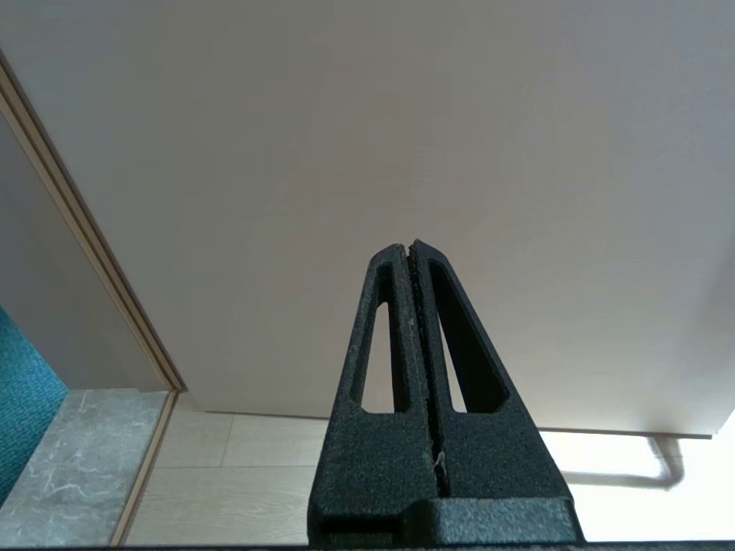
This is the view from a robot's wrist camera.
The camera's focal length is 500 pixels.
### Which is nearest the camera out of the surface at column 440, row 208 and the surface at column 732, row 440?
the surface at column 440, row 208

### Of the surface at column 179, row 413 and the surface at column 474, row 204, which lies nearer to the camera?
the surface at column 474, row 204

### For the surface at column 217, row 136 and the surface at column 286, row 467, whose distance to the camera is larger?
the surface at column 286, row 467

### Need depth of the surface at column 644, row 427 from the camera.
about 861 millimetres

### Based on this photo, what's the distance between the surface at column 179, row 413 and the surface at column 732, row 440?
about 1018 millimetres

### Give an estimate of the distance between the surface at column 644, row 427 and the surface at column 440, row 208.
about 576 millimetres

